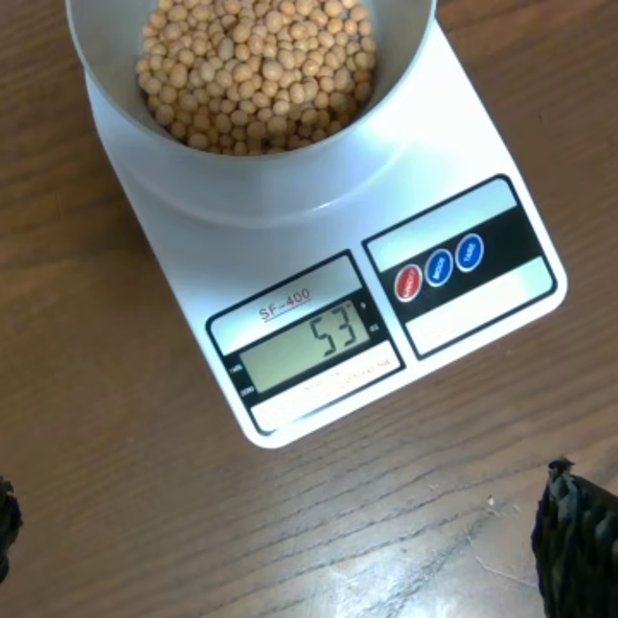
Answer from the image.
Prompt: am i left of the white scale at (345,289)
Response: yes

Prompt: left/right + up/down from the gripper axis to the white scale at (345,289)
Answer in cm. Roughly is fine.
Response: 3 centimetres to the right, 2 centimetres down

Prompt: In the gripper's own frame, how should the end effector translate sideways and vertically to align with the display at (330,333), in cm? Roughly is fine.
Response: 2 centimetres to the right, 4 centimetres down

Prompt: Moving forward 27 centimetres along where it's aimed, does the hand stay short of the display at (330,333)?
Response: no

